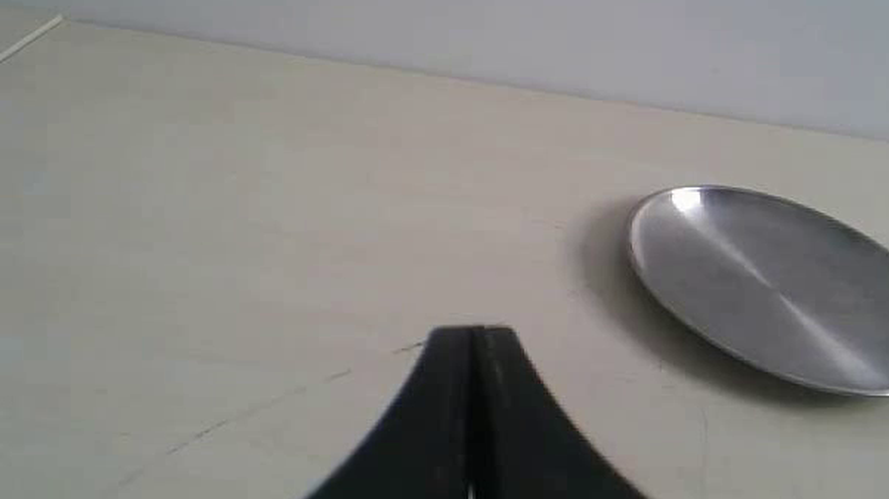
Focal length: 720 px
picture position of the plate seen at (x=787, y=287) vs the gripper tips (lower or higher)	higher
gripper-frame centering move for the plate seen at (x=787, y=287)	20.9 cm to the right, then 16.1 cm down
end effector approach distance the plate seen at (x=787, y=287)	33.0 cm
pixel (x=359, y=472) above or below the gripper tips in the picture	below
